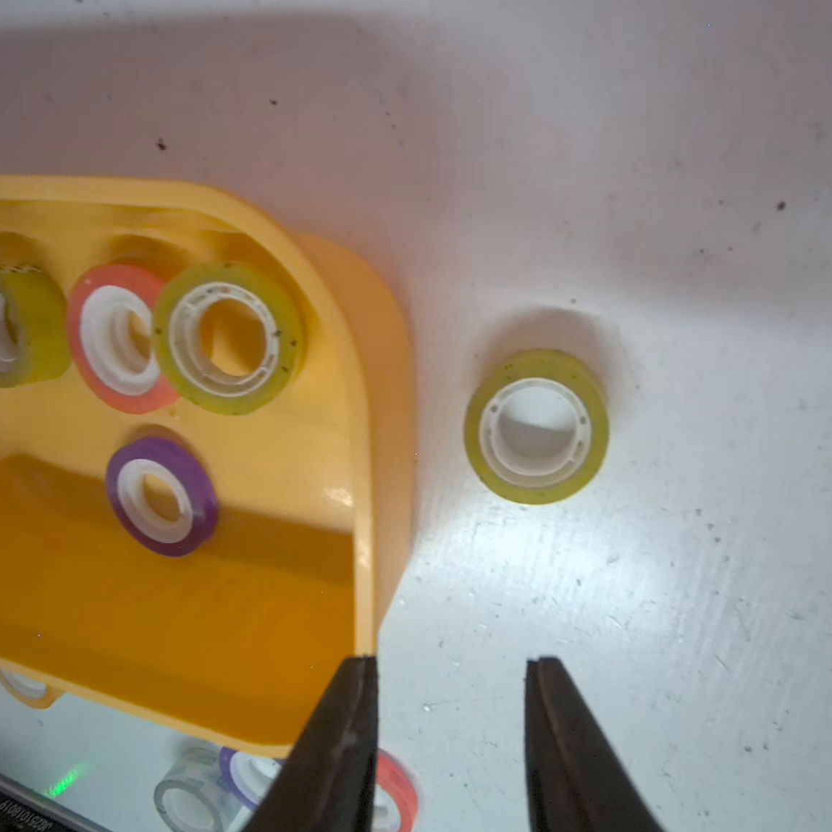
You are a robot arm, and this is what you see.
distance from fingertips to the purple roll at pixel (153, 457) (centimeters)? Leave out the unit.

18.4

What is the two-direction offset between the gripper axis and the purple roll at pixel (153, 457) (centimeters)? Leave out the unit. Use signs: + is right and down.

[-13.8, 2.5]

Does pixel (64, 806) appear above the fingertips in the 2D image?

no

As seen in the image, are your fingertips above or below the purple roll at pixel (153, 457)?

below

